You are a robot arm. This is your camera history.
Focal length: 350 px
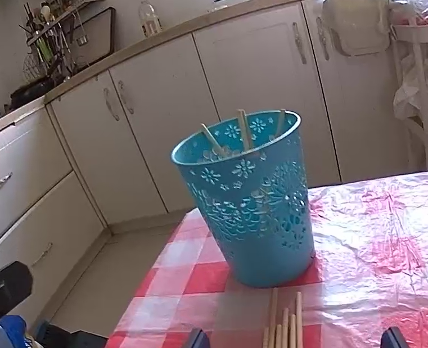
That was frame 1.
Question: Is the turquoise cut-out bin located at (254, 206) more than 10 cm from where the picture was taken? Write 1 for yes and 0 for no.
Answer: 1

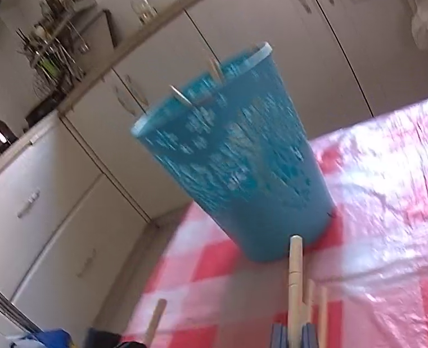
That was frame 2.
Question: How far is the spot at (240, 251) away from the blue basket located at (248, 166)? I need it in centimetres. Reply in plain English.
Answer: It comes to 12.4 cm.

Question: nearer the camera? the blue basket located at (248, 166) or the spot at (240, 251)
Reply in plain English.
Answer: the blue basket located at (248, 166)

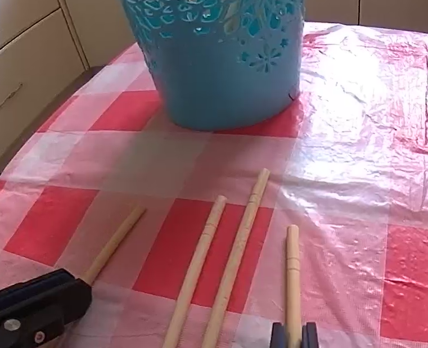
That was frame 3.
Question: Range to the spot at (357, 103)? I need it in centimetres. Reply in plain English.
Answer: Close to 21.5 cm.

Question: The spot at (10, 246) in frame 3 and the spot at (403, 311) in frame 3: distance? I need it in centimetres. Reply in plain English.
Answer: Close to 22.3 cm.

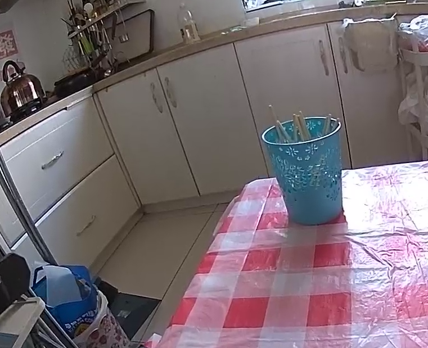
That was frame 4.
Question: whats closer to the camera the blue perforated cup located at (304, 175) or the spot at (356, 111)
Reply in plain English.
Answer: The nearer one is the blue perforated cup located at (304, 175).

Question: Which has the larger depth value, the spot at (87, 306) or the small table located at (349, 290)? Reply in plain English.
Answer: It's the spot at (87, 306).

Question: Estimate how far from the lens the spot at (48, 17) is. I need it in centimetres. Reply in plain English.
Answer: Roughly 191.1 cm.

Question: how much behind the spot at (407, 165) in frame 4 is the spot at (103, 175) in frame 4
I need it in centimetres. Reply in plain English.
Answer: by 100.2 cm

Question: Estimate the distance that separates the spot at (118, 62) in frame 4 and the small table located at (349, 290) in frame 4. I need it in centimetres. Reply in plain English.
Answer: Estimated: 188.8 cm.

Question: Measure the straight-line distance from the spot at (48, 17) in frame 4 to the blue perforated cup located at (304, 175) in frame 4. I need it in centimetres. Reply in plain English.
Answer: Around 215.0 cm, point to point.

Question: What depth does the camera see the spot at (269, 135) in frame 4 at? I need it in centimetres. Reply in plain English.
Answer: Close to 58.7 cm.

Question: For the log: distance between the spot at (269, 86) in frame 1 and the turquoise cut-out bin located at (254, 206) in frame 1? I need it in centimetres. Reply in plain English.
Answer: It comes to 88.4 cm.

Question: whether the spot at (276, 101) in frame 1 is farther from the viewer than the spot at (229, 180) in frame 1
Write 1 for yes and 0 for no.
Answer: 1

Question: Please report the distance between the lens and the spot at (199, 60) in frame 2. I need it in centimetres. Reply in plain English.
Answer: Its depth is about 112.6 cm.

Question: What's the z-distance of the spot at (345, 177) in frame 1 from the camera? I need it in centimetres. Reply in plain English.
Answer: Looks like 117.0 cm.

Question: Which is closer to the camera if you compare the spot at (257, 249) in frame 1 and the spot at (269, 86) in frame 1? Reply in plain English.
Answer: The spot at (257, 249) in frame 1 is nearer the lens.

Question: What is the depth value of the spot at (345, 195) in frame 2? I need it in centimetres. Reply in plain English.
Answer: Approximately 30.8 cm.

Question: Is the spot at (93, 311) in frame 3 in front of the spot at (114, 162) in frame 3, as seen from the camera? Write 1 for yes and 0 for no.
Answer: 1

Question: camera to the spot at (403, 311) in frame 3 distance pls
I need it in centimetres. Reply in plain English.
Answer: 11.1 cm from the camera.

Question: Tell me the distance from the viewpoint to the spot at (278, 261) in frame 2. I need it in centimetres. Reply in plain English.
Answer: About 29.0 cm from the camera.

